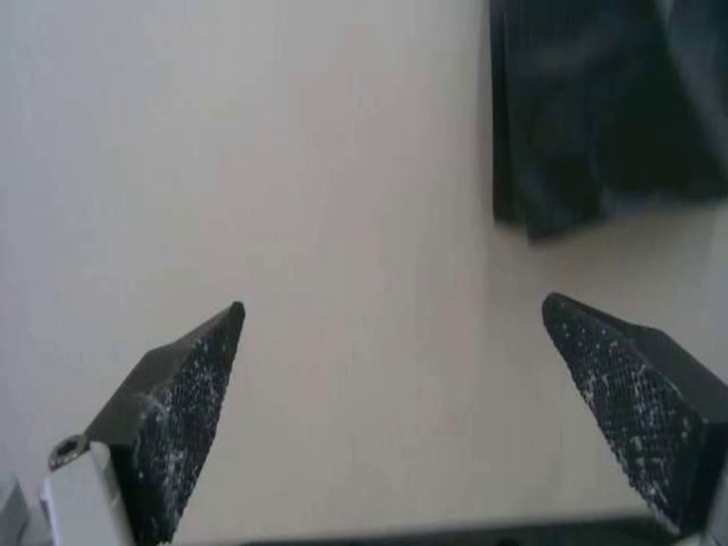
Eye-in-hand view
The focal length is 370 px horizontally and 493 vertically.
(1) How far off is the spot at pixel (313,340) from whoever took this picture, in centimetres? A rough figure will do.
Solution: 49 centimetres.
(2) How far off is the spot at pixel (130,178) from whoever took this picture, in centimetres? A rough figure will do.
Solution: 43 centimetres.
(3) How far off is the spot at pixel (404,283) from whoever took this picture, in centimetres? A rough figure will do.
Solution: 46 centimetres.
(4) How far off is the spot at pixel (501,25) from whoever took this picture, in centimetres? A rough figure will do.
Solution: 37 centimetres.
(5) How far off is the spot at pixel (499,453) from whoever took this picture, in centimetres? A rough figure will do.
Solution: 53 centimetres.
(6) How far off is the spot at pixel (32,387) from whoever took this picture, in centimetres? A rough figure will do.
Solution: 53 centimetres.
